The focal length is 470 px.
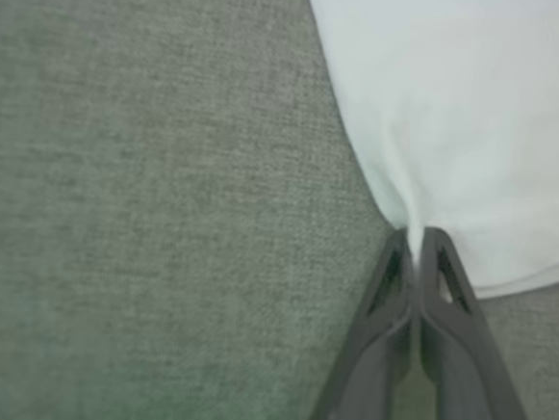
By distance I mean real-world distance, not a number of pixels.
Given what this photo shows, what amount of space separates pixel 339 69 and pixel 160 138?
3.9 cm

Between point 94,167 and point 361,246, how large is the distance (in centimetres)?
5.0

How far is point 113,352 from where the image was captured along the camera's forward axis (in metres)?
0.086

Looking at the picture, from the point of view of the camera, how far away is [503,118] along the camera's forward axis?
10.0cm

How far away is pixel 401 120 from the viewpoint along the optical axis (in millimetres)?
100

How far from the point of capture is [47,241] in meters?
0.090

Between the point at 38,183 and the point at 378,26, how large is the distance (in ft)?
0.246

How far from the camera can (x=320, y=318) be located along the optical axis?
0.295ft

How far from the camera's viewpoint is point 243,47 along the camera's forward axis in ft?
0.339

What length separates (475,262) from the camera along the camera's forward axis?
3.63 inches

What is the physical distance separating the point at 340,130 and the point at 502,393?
0.198 ft

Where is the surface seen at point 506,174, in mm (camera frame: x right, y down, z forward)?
(50, -8, 96)

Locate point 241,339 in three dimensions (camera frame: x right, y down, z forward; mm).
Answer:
(-6, 23, 88)

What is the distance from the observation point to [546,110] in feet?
0.331

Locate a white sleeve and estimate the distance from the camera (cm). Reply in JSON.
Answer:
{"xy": [545, 105], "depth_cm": 10.1}
